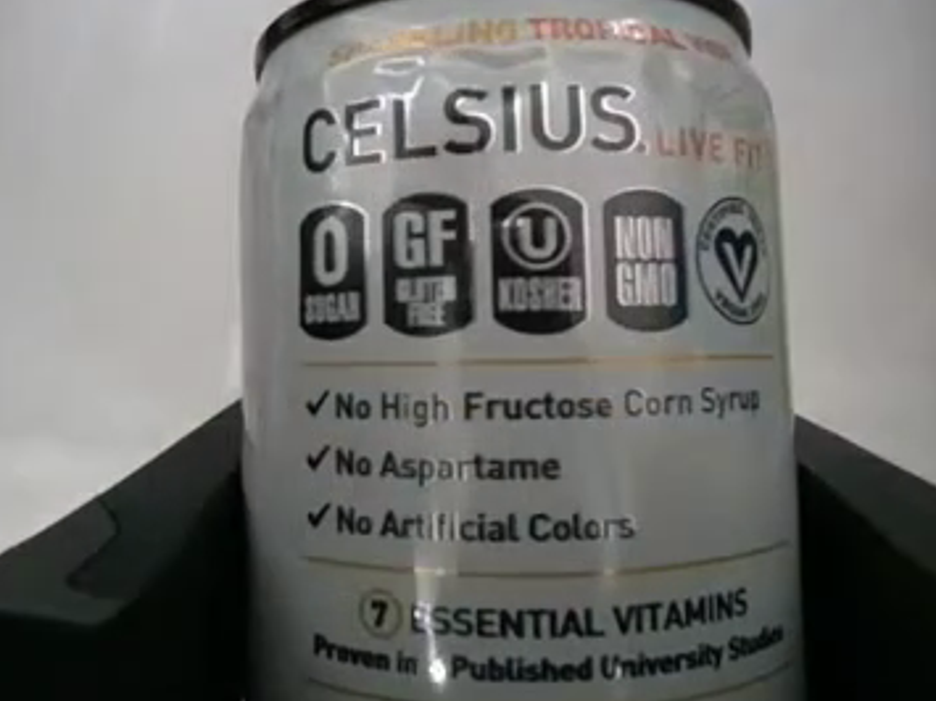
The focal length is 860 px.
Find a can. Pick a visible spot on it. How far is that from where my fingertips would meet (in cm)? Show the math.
Where the fingertips would meet: pixel (479, 429), depth ≈ 11.0 cm
Can: pixel (518, 467), depth ≈ 6.4 cm
Ahead = object depth - fingertip depth = 6.4 - 11.0 = -4.6 cm
Right of the fingertips ≈ -0.1 cm
Down from the fingertips ≈ -0.5 cm
Total distance = √(ahead² + right² + down²) = √((-4.6)² + (-0.1)² + (-0.5)²) = 4.6 cm
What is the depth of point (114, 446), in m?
0.16
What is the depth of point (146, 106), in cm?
20.1
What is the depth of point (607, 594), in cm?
6.2
